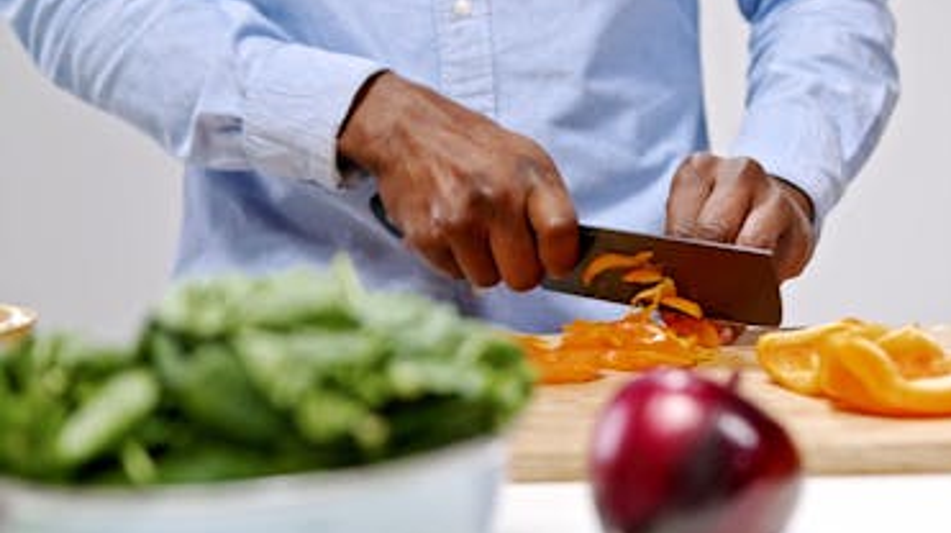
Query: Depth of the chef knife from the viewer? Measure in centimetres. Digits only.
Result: 166
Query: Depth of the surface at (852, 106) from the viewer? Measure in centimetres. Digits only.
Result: 193
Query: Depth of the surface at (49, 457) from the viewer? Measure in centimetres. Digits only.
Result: 110
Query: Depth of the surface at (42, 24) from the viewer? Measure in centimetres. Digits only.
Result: 177
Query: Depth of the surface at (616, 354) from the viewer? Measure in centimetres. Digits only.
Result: 164
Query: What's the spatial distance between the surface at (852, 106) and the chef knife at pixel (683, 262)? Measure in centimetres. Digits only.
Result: 32
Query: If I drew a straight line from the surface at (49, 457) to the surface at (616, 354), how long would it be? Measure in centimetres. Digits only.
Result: 59
